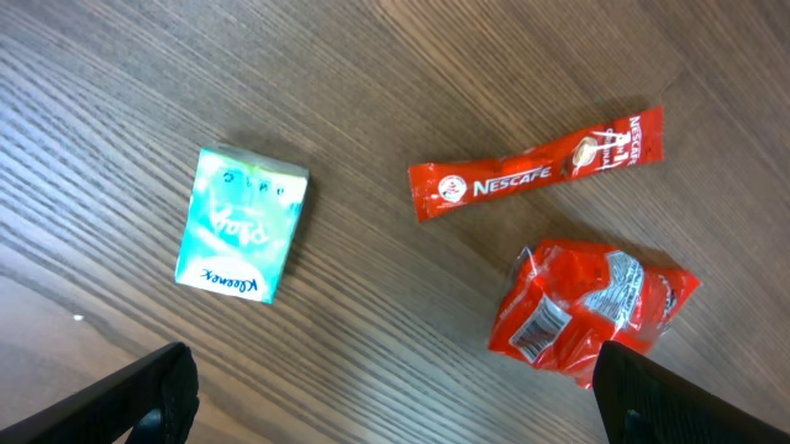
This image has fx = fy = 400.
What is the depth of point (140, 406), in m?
0.076
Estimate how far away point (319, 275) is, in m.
0.242
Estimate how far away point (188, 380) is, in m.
0.093
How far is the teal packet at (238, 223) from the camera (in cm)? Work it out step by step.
Actual size ≈ 5.0 cm
Edges: (189, 211), (292, 236)
Apparent size = √((292 − 189)² + (236 − 211)²) = 106 px
Depth = focal length × actual size ÷ apparent size = 400 × 5.0 ÷ 106 = 18.9 cm
